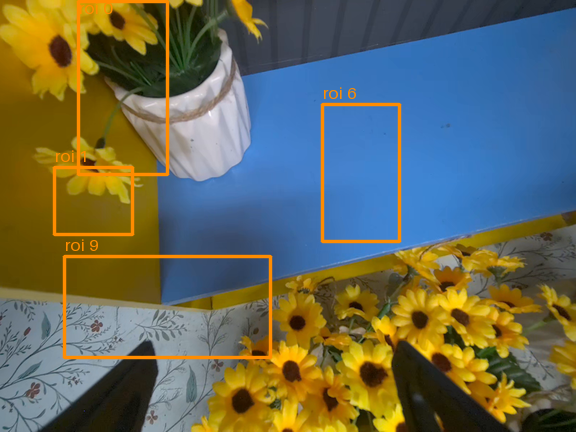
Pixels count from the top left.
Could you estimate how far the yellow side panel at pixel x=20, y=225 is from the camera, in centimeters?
8.4
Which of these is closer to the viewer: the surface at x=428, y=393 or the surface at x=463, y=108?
surface at x=428, y=393
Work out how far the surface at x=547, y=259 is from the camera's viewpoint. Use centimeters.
33.5
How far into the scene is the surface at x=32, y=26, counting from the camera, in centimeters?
9.2
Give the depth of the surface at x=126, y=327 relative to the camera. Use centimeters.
29.8
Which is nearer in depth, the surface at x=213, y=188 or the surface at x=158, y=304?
surface at x=158, y=304
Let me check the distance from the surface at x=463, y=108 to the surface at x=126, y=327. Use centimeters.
44.3
